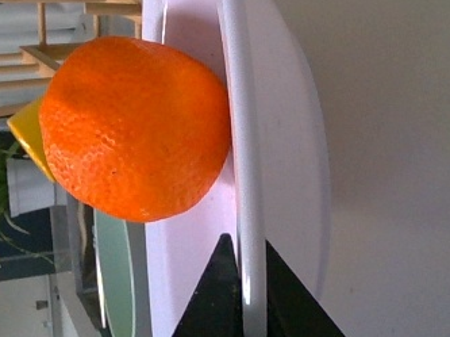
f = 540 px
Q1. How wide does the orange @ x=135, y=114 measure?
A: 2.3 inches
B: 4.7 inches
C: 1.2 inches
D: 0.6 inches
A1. A

